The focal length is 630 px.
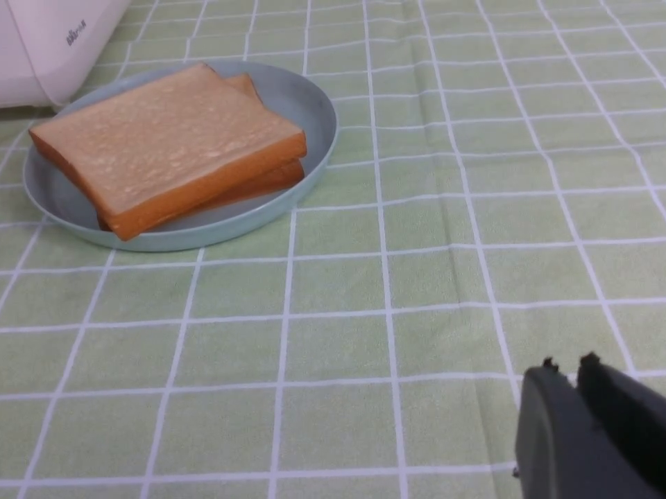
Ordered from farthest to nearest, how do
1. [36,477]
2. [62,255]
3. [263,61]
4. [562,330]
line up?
[263,61]
[62,255]
[562,330]
[36,477]

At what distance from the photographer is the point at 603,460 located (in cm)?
8.1

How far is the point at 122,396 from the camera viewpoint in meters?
0.265

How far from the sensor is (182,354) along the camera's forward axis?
27.9cm

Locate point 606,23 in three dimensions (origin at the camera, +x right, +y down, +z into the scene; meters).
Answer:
(0.203, -0.168, 0.478)

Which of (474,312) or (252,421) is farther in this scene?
(474,312)

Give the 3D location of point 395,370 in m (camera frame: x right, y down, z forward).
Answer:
(0.026, 0.051, 0.264)

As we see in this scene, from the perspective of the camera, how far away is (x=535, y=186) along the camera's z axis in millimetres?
346

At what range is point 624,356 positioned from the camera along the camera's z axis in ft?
0.855

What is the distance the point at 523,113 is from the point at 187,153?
8.31 inches

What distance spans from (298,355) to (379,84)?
9.51 inches

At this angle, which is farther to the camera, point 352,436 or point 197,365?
point 197,365

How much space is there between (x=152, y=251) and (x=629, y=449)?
283mm

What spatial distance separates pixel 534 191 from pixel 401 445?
170mm

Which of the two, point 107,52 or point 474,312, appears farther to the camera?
point 107,52

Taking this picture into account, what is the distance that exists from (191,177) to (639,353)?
22.0 centimetres

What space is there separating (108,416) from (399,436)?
120 millimetres

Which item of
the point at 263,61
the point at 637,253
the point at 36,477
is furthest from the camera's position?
the point at 263,61

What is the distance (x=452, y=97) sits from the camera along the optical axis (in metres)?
0.424

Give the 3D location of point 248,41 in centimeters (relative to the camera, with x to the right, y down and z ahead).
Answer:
(-6.9, -16.9, 51.5)

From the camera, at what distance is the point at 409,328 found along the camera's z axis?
0.280 m

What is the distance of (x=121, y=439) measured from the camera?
0.250 metres

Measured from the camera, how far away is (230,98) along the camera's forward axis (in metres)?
0.374
